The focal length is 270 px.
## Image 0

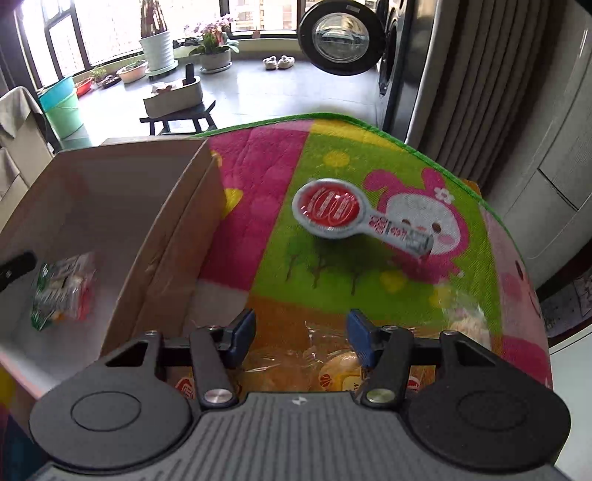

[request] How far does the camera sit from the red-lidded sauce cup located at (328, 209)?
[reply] 207 millimetres
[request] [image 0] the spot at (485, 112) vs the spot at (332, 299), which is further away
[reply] The spot at (485, 112)
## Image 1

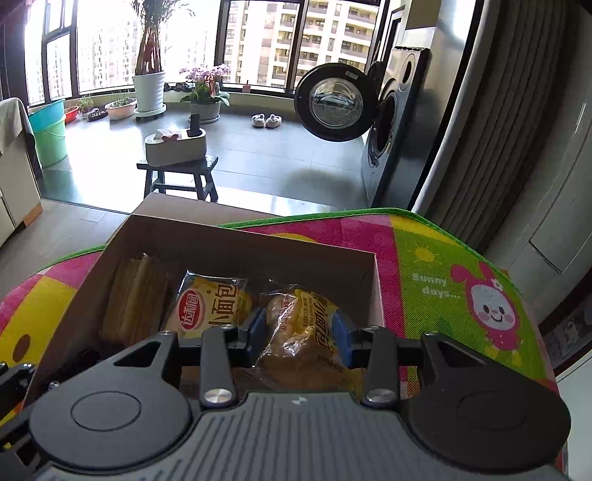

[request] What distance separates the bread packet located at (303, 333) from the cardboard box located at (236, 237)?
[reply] 87 millimetres
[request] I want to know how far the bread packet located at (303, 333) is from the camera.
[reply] 143 millimetres
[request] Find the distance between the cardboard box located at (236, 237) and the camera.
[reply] 194 millimetres
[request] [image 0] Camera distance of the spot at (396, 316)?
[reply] 171 millimetres
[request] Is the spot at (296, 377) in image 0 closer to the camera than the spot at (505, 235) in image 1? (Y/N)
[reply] Y
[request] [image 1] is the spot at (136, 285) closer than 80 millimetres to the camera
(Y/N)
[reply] N
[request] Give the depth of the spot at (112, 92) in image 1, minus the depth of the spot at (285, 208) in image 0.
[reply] 1896 millimetres
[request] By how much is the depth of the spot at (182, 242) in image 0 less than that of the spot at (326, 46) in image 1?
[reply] 1717 millimetres
